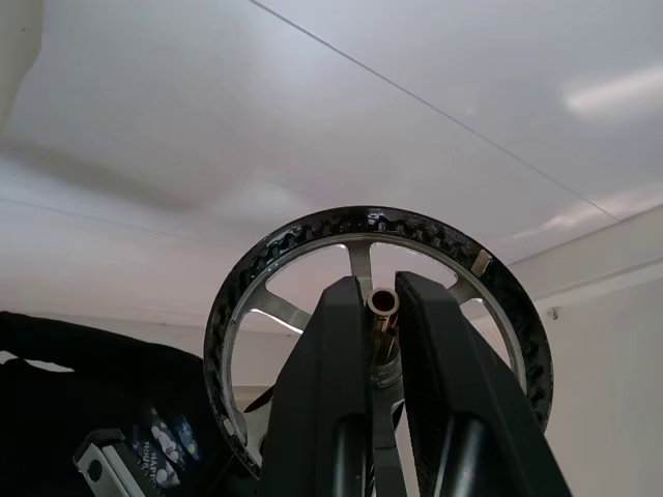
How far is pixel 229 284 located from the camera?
0.12 meters

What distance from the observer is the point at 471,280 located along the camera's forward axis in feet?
0.37

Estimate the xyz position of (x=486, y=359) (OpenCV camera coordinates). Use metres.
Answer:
(0.026, 0.018, 0.067)

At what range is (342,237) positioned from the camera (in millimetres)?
116

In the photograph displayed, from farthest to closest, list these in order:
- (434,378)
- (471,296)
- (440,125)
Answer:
(440,125), (471,296), (434,378)

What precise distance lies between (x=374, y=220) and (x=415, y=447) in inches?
2.35

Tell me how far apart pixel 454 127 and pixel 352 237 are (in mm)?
304

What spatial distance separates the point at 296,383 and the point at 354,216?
0.06 m

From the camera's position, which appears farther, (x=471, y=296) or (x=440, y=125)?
(x=440, y=125)

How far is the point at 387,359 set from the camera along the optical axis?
97mm

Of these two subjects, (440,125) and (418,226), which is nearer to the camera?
(418,226)

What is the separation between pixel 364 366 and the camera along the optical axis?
65 millimetres

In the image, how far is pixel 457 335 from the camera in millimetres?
70

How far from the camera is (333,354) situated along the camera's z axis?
0.07 meters

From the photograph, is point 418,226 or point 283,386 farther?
point 418,226

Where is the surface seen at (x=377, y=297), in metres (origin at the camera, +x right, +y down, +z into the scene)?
(0.010, 0.010, 0.091)

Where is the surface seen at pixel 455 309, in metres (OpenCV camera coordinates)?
(0.023, 0.011, 0.077)

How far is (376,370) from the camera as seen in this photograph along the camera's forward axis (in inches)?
3.86

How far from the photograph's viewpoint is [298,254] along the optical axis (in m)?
0.12

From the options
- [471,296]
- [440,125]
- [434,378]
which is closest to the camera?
[434,378]

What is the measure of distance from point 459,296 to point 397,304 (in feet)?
0.12

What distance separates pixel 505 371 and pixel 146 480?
0.14 meters

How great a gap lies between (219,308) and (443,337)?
0.07 metres
